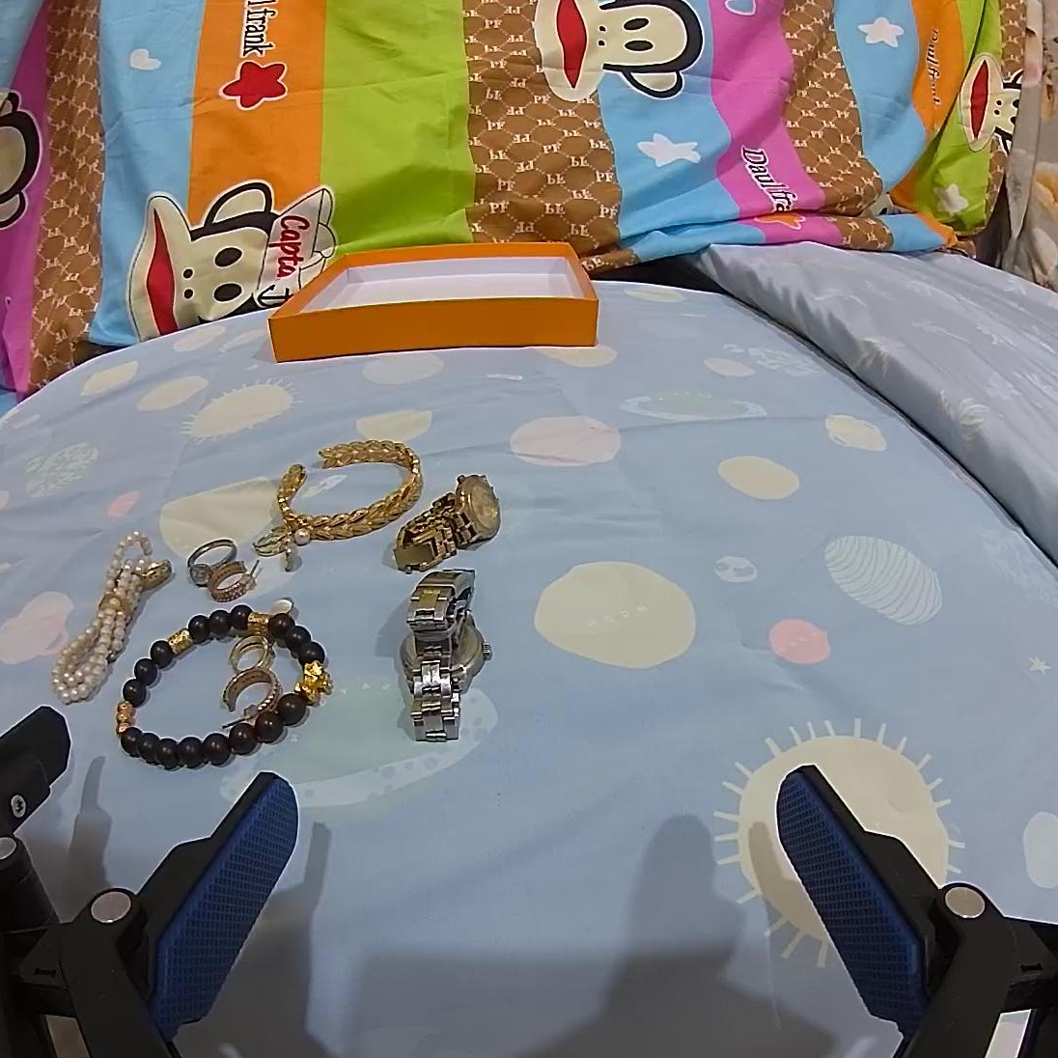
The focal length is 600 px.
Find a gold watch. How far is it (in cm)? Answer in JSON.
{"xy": [462, 519], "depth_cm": 20.0}
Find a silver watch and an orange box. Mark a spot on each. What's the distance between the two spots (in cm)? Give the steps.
Silver watch: pixel (446, 650), depth ~ 16.5 cm
Orange box: pixel (339, 315), depth ~ 32.1 cm
Offset in the image plane ~ 21.7 cm
Depth offset = 32.1 - 16.5 = 15.6 cm
Total distance = sqrt(offset in the image plane**2 + depth offset**2) = sqrt(21.7**2 + 15.6**2) = 26.7 cm
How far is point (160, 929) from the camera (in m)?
0.060
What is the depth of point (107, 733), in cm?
14.8
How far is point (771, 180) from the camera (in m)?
0.501
